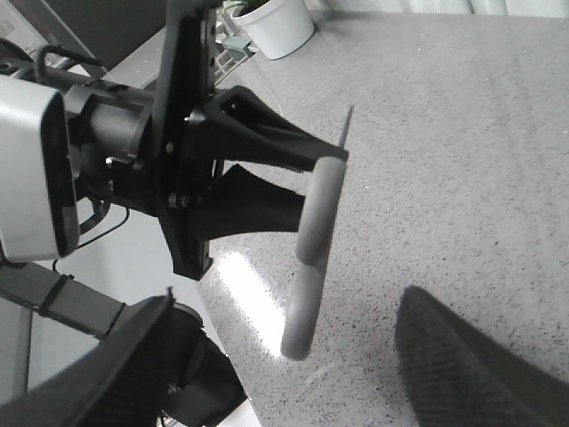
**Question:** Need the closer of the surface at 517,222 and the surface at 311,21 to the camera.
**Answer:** The nearer to the camera, of the surface at 517,222 and the surface at 311,21, is the surface at 517,222.

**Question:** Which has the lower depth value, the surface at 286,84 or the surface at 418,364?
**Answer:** The surface at 286,84 and the surface at 418,364 differ in depth, and the closer of them is the surface at 418,364.

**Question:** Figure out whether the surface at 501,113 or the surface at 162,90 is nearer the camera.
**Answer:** Measured from the camera, the closer of the surface at 162,90 and the surface at 501,113 is the surface at 162,90.

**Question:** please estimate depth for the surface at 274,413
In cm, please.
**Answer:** The surface at 274,413 is at a depth of 42.0 cm.

